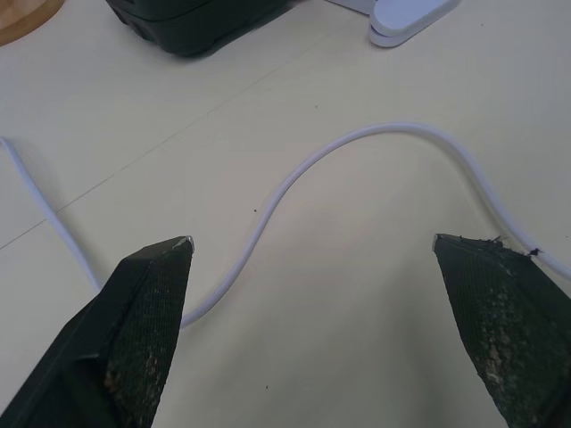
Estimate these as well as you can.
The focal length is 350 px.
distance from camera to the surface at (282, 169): 0.187m
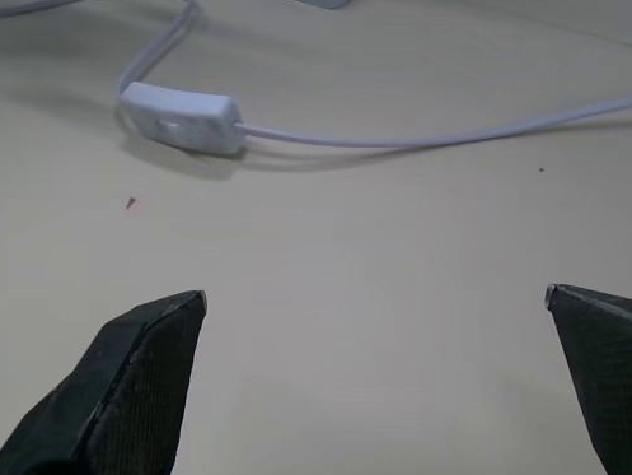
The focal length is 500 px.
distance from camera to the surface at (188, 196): 0.234m
